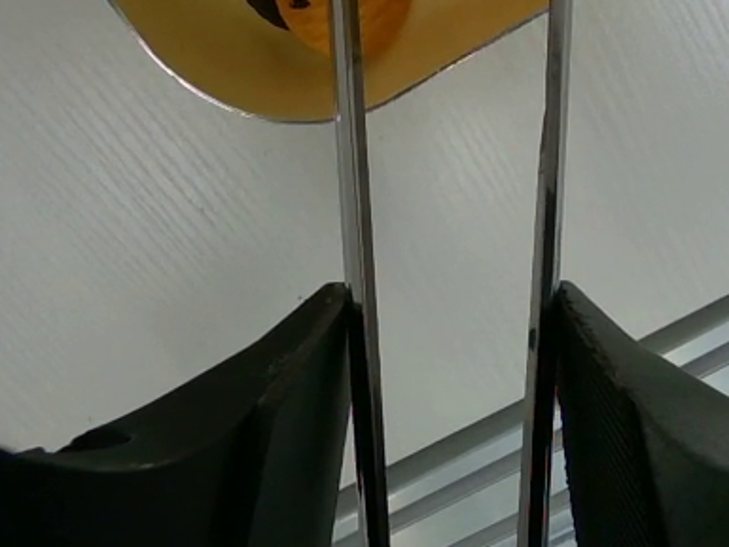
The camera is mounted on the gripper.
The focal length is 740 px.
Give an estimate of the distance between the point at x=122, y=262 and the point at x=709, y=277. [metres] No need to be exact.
0.21 m.
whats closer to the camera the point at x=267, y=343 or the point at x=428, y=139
The point at x=267, y=343.
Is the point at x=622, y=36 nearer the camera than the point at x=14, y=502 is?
No.
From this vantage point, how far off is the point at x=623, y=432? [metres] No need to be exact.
0.08 m.
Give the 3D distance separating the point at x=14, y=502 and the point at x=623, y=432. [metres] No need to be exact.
0.06 m.
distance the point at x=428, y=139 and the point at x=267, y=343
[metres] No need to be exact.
0.14 m.
